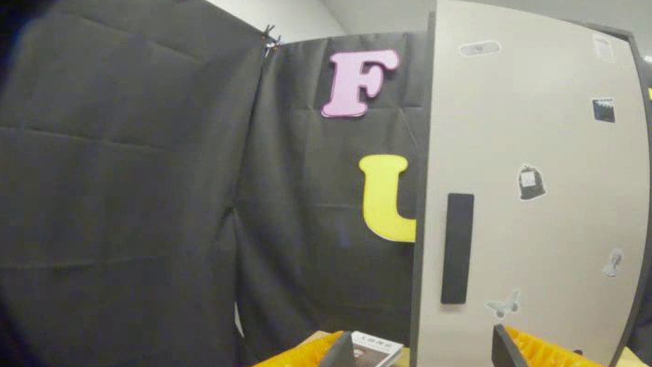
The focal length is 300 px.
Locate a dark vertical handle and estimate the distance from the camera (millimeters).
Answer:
(458, 247), 361 millimeters

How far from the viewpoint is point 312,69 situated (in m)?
1.218

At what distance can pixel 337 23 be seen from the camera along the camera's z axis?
2.823 meters

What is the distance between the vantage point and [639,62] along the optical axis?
0.856 feet

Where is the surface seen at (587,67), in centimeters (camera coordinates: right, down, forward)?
(41.0, -23.8, 31.1)

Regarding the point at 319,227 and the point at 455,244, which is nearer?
the point at 455,244

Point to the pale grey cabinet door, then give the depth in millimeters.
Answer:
[535,208], 338 millimeters

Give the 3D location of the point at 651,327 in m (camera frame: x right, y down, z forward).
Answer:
(1.178, 0.666, 0.459)

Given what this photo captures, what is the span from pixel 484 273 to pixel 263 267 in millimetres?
918

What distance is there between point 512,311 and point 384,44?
47.52 inches

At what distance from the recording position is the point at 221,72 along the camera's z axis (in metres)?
1.156

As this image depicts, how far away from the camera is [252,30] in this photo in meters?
1.313

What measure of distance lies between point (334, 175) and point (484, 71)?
0.745 m

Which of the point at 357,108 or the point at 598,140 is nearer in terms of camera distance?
the point at 598,140

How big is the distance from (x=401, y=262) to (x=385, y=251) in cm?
6.8

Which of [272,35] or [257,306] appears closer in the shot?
[257,306]

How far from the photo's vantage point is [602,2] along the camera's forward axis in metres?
1.139

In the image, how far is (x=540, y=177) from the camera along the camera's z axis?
339 mm

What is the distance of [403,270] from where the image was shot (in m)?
0.920

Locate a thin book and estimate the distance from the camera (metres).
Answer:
[369, 357], 0.680 metres
